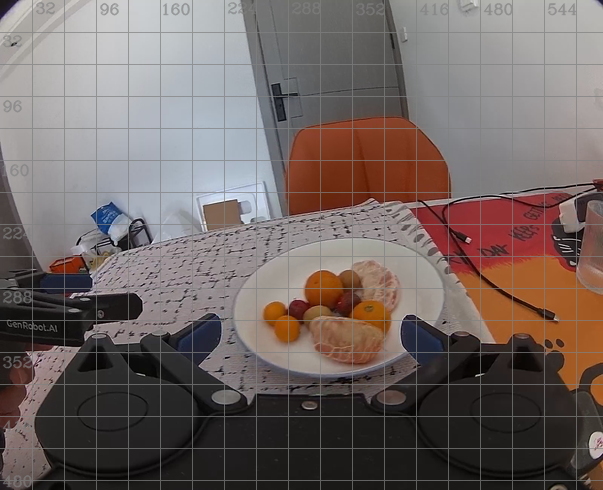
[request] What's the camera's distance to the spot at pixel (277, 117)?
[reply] 154.0 cm
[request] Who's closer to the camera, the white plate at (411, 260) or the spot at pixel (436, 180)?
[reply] The white plate at (411, 260)
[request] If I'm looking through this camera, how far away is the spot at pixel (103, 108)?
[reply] 139.7 cm
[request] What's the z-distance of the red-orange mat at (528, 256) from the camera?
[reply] 31.2 cm
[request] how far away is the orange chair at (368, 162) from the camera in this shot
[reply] 79.1 cm
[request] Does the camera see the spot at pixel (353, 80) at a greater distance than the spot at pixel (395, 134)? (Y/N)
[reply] Y
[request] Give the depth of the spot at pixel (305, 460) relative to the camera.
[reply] 3.9 cm
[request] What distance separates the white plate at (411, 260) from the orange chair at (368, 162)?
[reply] 56.6 cm
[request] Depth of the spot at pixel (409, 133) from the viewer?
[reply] 75.1 cm
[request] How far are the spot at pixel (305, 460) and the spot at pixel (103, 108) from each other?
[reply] 223.3 cm
